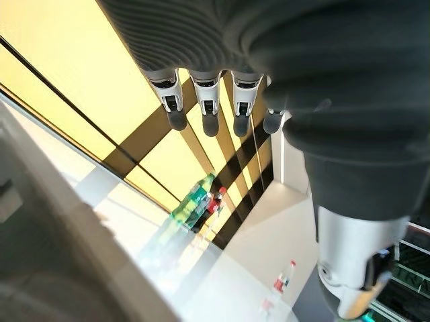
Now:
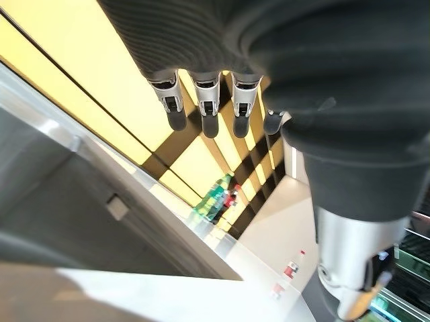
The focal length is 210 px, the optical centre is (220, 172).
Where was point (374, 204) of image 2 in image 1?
on the gripper
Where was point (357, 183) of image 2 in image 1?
on the gripper
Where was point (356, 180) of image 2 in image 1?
on the gripper
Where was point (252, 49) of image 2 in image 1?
on the gripper
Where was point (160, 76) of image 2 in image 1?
on the gripper
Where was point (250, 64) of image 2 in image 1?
on the gripper
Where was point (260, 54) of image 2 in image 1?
on the gripper
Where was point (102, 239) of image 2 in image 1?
out of view
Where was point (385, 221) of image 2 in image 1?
on the gripper
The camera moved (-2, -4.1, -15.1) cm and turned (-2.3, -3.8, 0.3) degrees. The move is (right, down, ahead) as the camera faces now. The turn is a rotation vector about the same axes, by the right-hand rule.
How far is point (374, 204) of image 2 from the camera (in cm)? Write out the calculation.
In image 1: it moves with the camera, so can't triangulate
Depth ≈ 7.0 cm
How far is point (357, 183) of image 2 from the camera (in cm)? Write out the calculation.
In image 1: it moves with the camera, so can't triangulate
Depth ≈ 6.8 cm
